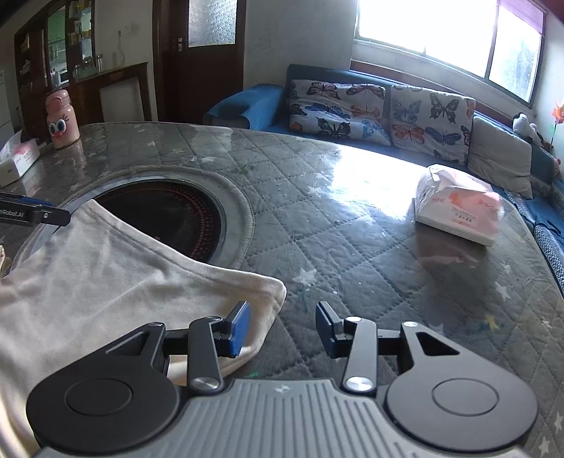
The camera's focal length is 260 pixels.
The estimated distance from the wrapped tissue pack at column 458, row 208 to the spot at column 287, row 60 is 179 cm.
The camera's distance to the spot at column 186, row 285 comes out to 21 cm.
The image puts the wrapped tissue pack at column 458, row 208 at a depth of 27 cm.
